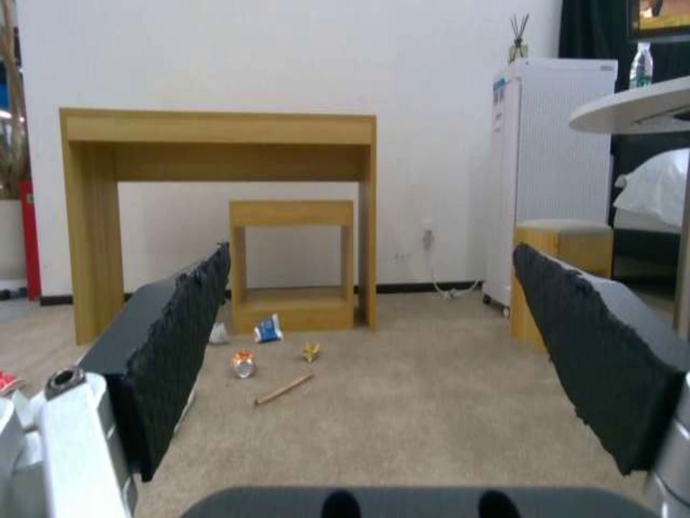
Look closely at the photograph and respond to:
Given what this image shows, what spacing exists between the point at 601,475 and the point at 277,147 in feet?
5.506

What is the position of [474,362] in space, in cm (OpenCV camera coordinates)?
(50.9, 30.5, 135.4)

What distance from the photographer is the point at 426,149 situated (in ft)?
7.553

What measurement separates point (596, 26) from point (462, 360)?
2.202 metres

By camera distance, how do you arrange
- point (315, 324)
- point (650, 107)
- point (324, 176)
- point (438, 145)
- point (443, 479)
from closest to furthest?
point (443, 479) → point (650, 107) → point (315, 324) → point (324, 176) → point (438, 145)

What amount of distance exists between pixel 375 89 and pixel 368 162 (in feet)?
2.438

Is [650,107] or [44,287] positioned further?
[44,287]

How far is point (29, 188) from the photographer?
211.8 cm

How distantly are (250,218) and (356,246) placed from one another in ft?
2.808

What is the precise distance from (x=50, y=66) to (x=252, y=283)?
4.884ft

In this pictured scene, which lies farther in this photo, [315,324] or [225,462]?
[315,324]

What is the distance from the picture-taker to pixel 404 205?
2.312 m

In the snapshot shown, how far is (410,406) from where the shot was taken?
3.540ft

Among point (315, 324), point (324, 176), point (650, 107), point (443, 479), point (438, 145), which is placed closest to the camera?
point (443, 479)

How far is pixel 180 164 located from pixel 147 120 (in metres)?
0.362

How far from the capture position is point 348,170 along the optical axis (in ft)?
6.381

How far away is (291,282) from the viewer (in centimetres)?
223.6

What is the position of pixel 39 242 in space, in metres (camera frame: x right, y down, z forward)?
(-1.808, -0.079, 2.024)

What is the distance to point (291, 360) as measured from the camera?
1.374 m

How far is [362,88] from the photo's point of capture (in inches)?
87.58

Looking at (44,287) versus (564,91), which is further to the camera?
(44,287)

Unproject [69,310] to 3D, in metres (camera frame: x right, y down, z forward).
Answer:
(-1.583, 0.218, 1.962)

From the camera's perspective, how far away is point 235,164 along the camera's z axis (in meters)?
1.865
